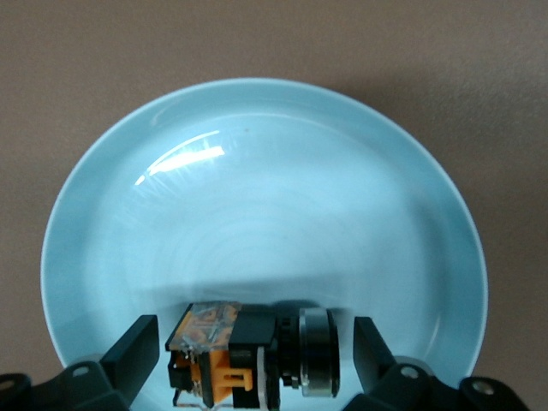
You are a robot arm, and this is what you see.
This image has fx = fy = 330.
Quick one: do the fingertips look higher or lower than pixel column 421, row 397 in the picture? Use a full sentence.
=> In the picture, the fingertips appear higher than pixel column 421, row 397.
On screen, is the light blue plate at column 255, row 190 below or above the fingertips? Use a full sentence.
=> In the picture, the light blue plate at column 255, row 190 is above the fingertips.
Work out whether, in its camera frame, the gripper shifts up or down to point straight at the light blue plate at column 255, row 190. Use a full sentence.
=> To point straight at the light blue plate at column 255, row 190, the robot's hand shifts in its camera picture up.
